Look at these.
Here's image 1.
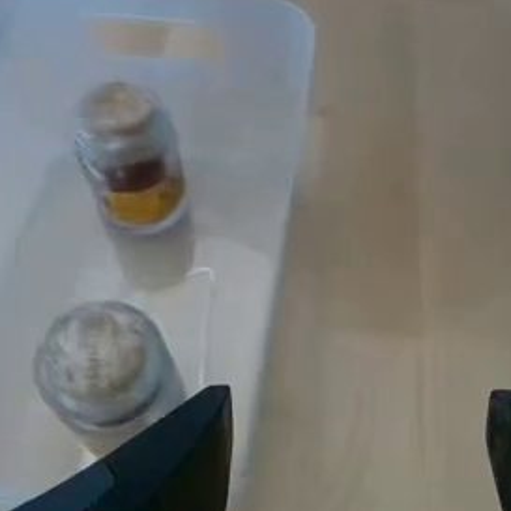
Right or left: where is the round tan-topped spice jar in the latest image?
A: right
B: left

B

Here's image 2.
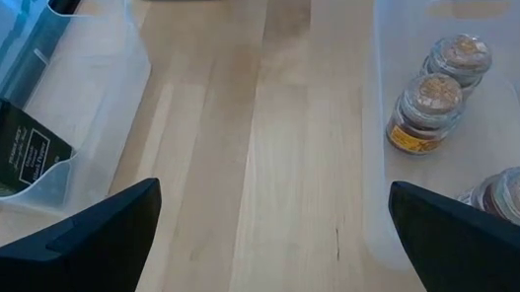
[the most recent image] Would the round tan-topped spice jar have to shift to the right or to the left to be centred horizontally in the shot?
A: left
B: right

A

